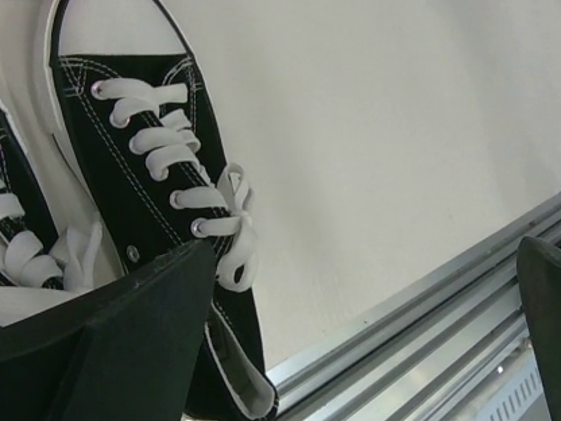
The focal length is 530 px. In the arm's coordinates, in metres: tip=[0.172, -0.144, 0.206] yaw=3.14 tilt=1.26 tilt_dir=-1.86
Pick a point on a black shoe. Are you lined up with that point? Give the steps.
Black shoe: pixel (127, 109)
Going straight down, the gripper lands at: (137, 293)
Gap right in the picture ≈ -0.032 m
Gap up in the picture ≈ 0.082 m
Picture right, in the arm's axes = (cos(yaw), sin(yaw)) = (cos(3.14), sin(3.14)) = (-1.000, 0.002)
Picture up, in the arm's axes = (-sin(yaw), cos(yaw)) = (-0.002, -1.000)
Move = gap right × picture right + gap up × picture up = -0.032 × (-1.000, 0.002) + 0.082 × (-0.002, -1.000) = (0.032, -0.082) m
Target = tip + move = (0.172, -0.144) + (0.032, -0.082) = (0.204, -0.226) m
Distance to move = √(0.032² + (-0.082)²) = 0.088 m
Lined up (within 0.02 m)? 0.088 ≥ 0.02, so no
